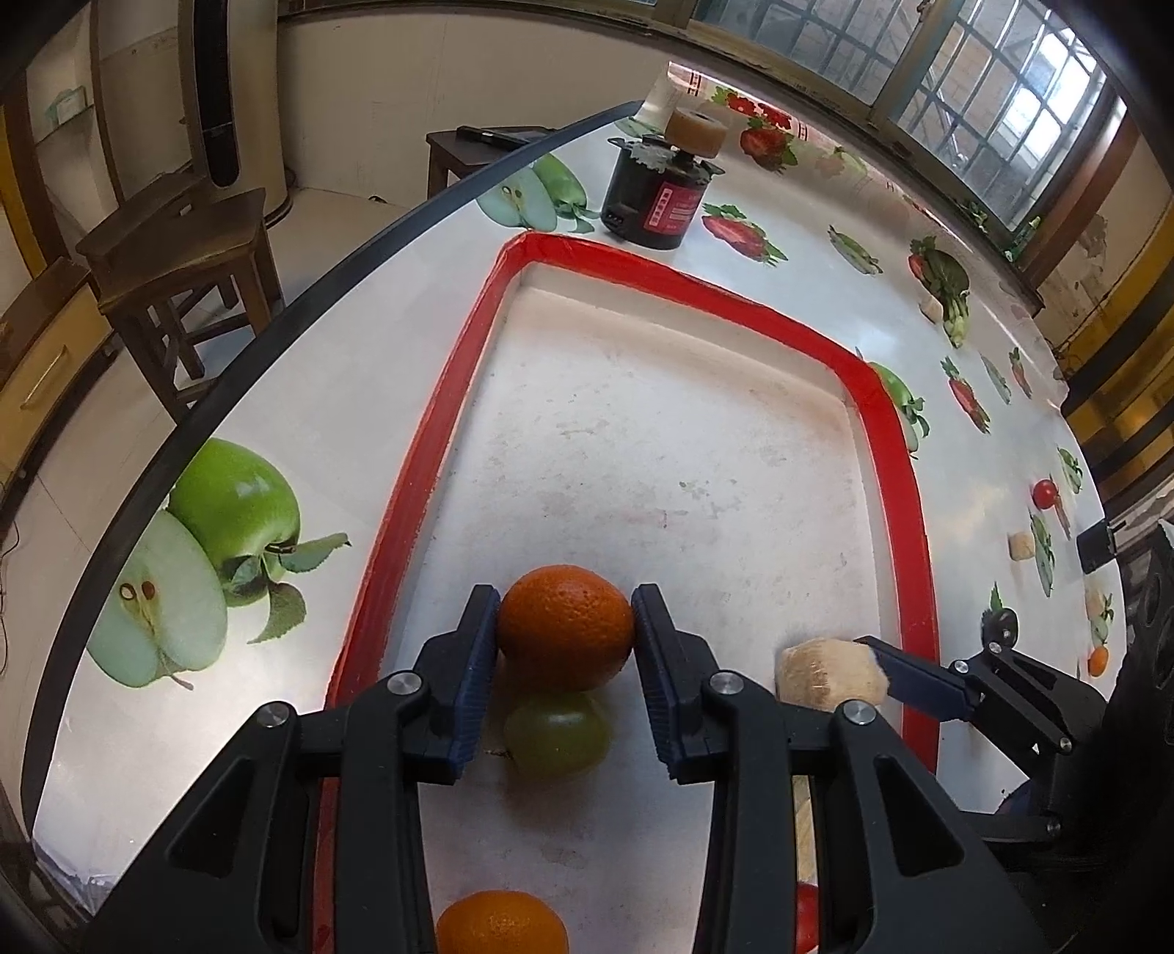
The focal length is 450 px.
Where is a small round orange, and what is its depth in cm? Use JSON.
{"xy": [564, 624], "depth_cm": 10.1}
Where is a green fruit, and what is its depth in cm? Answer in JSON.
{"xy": [556, 733], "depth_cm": 10.0}
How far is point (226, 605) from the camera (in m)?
0.106
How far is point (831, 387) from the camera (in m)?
0.216
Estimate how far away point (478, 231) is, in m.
0.196
